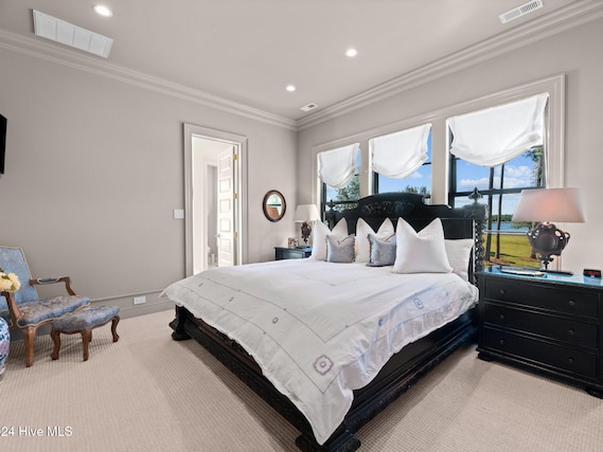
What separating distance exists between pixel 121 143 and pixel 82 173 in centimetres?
56

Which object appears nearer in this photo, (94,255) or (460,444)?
(460,444)

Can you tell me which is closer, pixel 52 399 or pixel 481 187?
pixel 52 399

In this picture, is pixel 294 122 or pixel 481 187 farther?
pixel 294 122

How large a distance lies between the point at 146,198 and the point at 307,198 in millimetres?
2576

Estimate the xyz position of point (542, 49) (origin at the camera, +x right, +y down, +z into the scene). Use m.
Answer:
(2.32, -1.70, 2.71)

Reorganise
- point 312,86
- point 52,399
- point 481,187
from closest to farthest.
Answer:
point 52,399 → point 481,187 → point 312,86

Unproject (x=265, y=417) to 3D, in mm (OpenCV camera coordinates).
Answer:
(-218, 1182, 1812)

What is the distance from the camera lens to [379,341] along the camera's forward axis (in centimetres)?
165

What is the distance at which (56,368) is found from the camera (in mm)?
2452

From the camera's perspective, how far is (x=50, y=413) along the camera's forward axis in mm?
1886

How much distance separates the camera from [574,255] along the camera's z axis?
2.50 meters

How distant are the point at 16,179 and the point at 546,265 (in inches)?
201

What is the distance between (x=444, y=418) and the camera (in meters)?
1.73

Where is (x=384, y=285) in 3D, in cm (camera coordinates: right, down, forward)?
(61, 44, 211)

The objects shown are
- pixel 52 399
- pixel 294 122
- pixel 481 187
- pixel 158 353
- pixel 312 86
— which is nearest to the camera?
pixel 52 399

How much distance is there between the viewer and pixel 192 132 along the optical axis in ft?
14.0

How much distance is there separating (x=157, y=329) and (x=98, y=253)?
1.18 metres

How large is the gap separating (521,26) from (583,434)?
131 inches

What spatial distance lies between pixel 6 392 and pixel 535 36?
5284 mm

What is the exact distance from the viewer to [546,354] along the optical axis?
212 centimetres

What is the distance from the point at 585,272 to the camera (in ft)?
7.10

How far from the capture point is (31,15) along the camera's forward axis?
2741 millimetres
